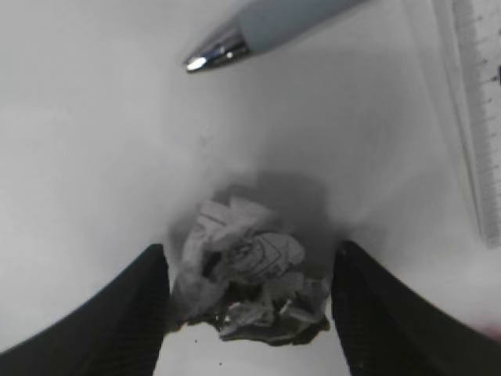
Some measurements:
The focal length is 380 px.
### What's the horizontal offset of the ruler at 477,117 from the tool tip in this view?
2.2 in to the right.

